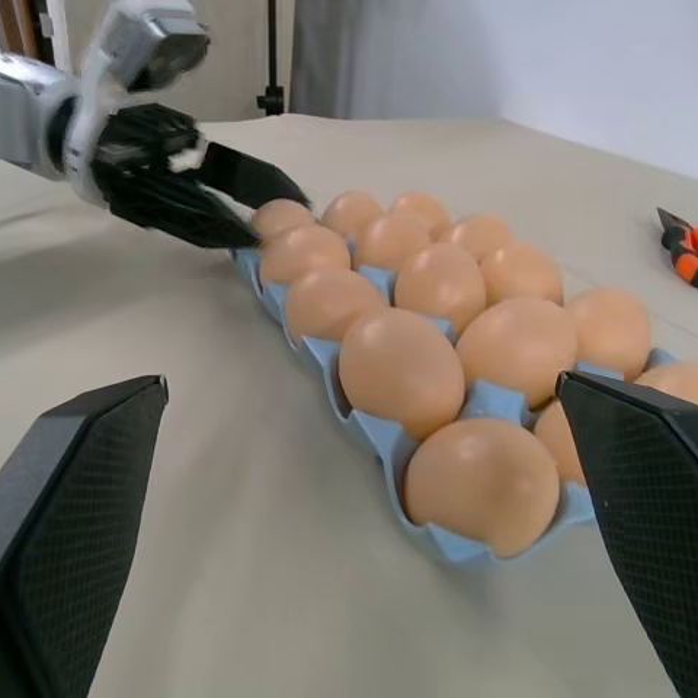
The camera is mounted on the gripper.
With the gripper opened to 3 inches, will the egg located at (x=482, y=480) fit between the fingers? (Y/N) Y
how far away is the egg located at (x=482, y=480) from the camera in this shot 6.4 inches
